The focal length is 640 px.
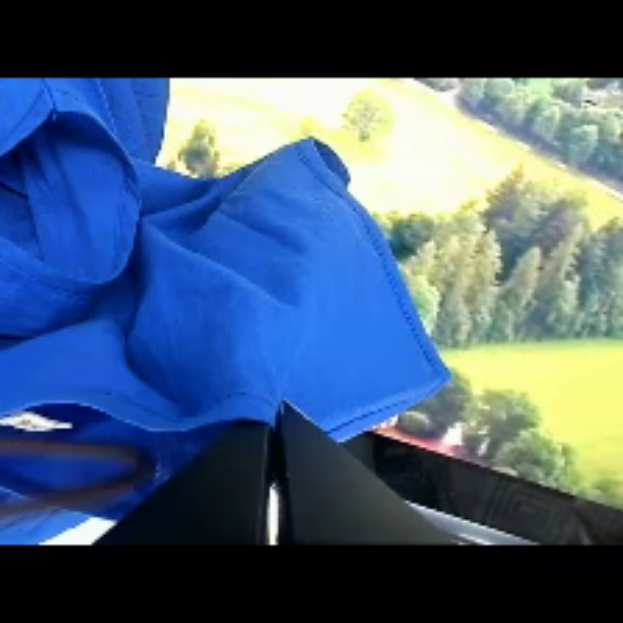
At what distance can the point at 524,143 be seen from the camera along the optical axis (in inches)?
13.48

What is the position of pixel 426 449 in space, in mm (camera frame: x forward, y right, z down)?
(378, 93, 62)

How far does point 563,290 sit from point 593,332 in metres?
0.029

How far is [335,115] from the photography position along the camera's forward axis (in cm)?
35.4

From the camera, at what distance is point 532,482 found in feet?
1.230

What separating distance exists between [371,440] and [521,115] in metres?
0.198

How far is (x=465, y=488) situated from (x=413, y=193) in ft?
0.576

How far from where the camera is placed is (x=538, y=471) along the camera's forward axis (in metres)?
0.373

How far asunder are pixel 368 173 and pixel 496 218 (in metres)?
0.075

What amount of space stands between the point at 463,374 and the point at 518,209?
0.096 metres

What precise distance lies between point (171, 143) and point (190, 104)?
24 millimetres

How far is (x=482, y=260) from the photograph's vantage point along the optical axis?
35.8 centimetres

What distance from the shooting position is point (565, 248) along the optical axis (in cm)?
35.0

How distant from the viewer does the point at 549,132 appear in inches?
13.33

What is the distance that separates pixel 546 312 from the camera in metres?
0.358

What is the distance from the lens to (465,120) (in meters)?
0.345

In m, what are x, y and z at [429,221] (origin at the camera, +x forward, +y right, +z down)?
(0.359, 0.089, -0.070)

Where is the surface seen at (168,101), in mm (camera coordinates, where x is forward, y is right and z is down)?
(364, -58, -139)
